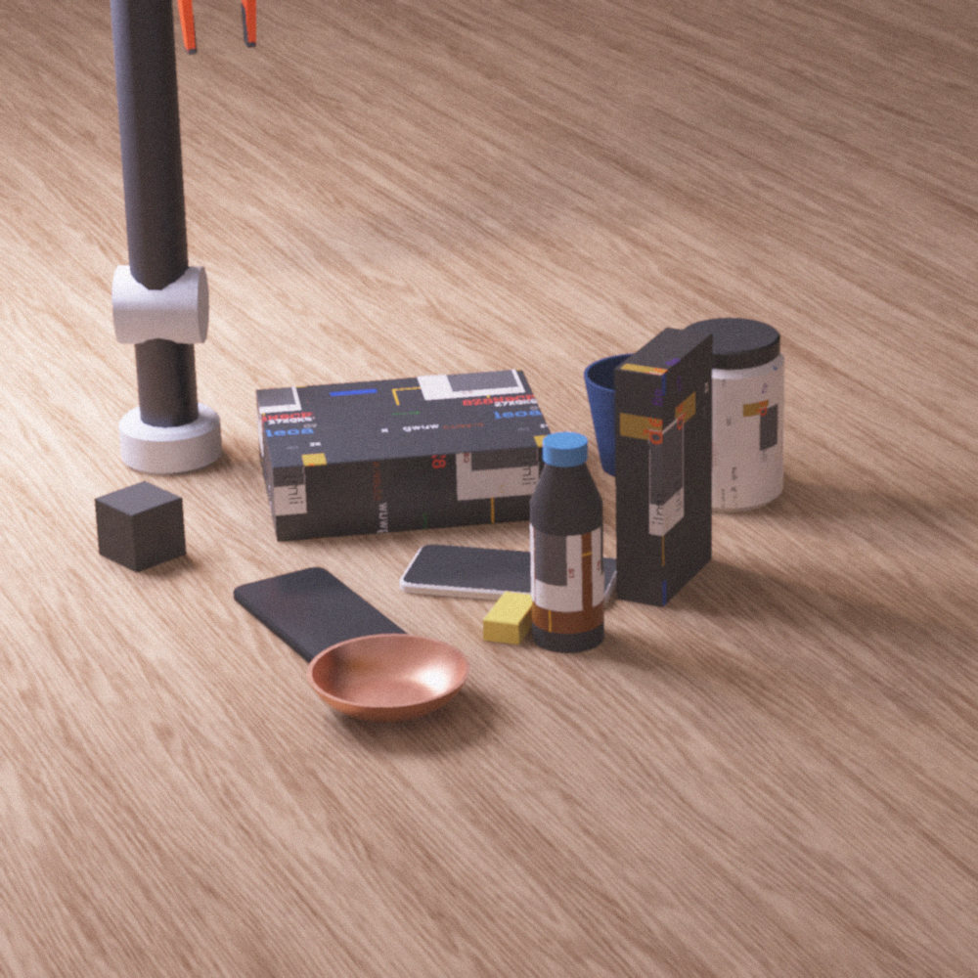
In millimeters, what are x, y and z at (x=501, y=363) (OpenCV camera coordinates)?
(10, -107, 2587)

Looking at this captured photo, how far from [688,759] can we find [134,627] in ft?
1.416

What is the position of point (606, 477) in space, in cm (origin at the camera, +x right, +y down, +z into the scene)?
(9.1, -0.9, 235.2)

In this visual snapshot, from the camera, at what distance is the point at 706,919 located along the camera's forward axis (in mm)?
1750

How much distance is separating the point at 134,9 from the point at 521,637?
56.5 cm

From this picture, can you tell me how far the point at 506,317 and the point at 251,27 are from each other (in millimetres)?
338

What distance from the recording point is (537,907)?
1767 mm

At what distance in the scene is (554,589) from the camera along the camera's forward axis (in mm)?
2055

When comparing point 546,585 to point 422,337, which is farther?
point 422,337

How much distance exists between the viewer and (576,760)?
1.931 m

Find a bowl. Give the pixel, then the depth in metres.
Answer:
(388, 676), 2.035 metres

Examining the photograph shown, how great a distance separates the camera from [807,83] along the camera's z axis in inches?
132.43

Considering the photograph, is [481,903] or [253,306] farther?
[253,306]

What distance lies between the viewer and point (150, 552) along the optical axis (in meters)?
2.214

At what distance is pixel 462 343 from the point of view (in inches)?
103.68

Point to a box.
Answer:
(400, 454)

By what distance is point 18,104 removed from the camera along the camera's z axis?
3369 mm

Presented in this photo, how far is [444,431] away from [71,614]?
32.4cm

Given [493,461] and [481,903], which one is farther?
[493,461]
